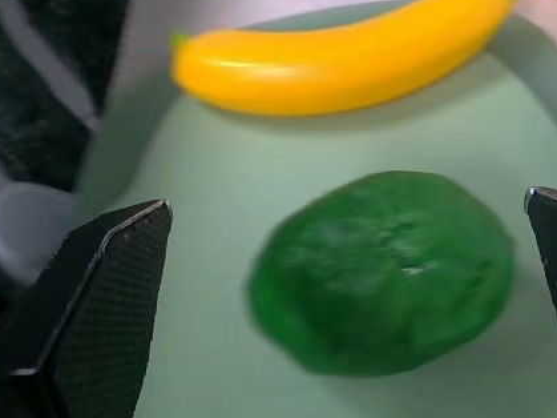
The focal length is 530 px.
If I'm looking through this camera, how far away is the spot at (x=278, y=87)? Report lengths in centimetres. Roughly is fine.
20
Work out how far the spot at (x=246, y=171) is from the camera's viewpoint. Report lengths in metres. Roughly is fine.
0.21
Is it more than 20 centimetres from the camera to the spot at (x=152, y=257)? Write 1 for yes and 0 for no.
0
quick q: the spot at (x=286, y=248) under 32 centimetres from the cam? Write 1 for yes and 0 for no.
1
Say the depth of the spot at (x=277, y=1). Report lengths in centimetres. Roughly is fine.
27
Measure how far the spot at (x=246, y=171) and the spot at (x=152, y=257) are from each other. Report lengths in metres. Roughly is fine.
0.12
